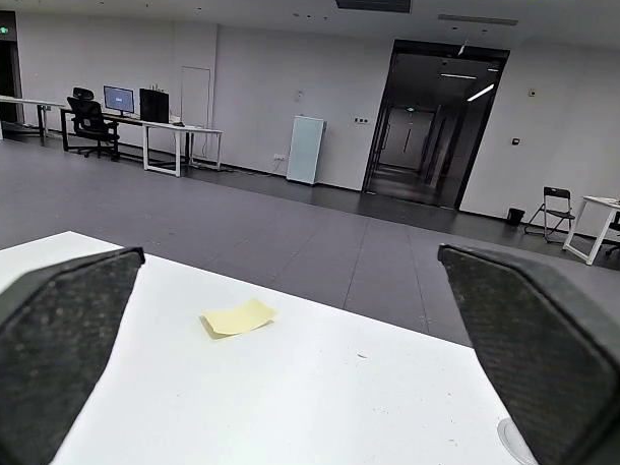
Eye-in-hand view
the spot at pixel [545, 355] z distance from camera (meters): 0.063
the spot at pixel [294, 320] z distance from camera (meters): 0.472
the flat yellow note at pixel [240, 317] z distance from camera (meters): 0.445
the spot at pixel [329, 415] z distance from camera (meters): 0.317
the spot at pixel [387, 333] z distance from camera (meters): 0.485
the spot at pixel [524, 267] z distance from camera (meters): 0.069
